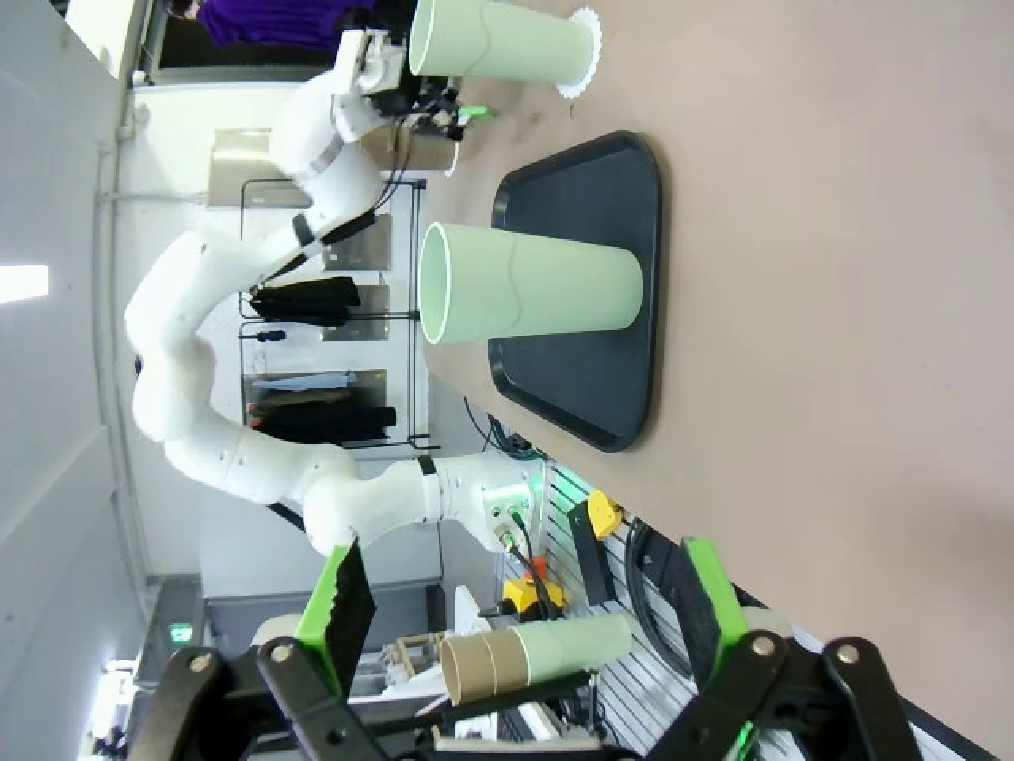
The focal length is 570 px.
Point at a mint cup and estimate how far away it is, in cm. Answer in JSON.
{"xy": [491, 284], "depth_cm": 37.4}
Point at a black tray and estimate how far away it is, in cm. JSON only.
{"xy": [596, 191], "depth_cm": 48.3}
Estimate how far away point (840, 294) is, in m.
0.27
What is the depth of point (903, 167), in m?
0.22
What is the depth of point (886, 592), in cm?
23.9
